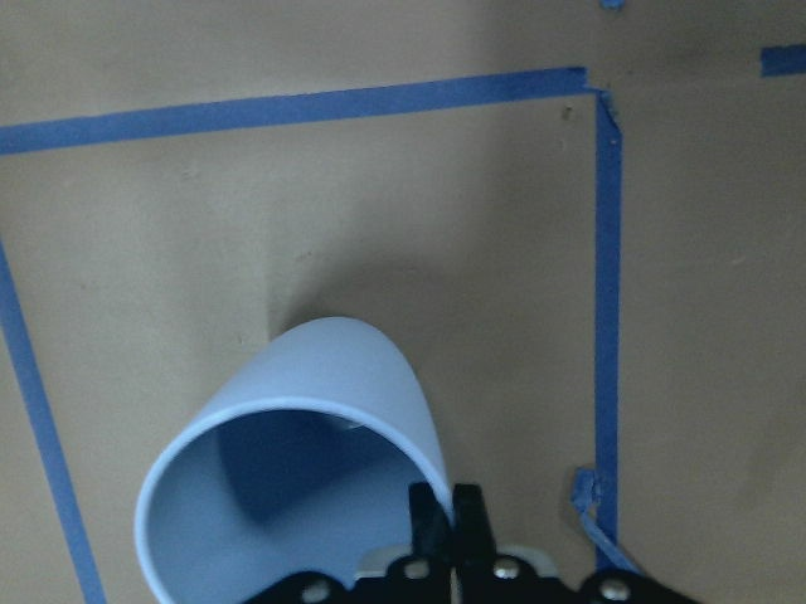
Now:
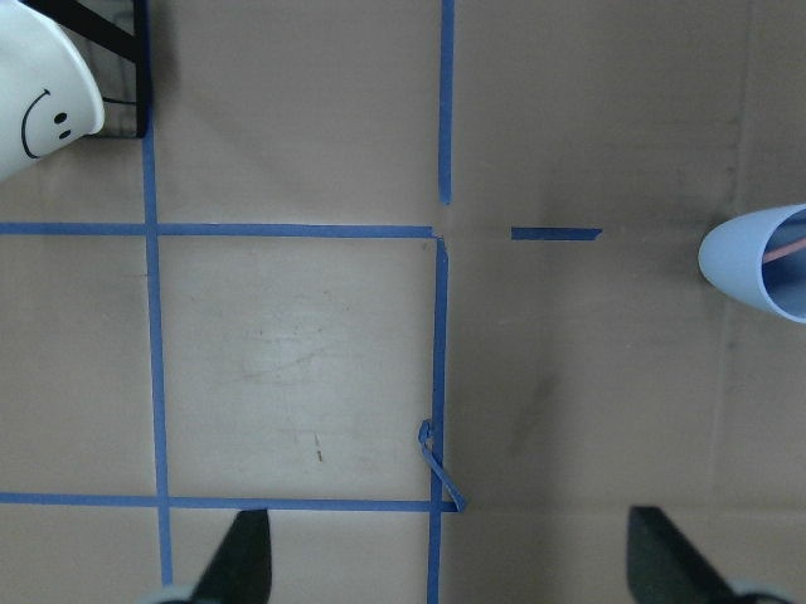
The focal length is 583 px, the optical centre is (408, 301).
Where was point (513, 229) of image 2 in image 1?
[765, 53]
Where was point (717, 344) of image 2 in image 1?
out of view
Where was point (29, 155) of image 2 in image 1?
out of view
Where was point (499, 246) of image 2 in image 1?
[733, 95]
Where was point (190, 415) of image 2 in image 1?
[129, 507]
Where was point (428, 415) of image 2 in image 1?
[589, 457]
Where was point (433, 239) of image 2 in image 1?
[589, 96]
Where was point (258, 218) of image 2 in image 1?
[192, 92]
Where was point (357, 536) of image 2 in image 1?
out of view
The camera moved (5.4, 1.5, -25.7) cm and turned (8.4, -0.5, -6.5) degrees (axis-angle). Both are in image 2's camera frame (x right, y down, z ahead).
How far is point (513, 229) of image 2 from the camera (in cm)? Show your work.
In image 1: (765, 53)
Lens distortion: small
Without the rotation = (765, 53) rotated by (-8.4, 0.5, 6.5) degrees = (776, 187)
Parallax in x = 776 - 513 = 263 px
Pixels from centre = 776 - 408 = 368 px
Depth = (focal length * move right - pixels from centre * move ahead) / parallax = (583 * 5.4 - 368 * (-25.7)) / 263 = (3148.2 - (-9457.6)) / 263 = 12605.8 / 263 = 47.9 cm
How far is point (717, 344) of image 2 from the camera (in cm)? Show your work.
In image 1: out of view, so can't triangulate
Depth ≈ 48.9 cm
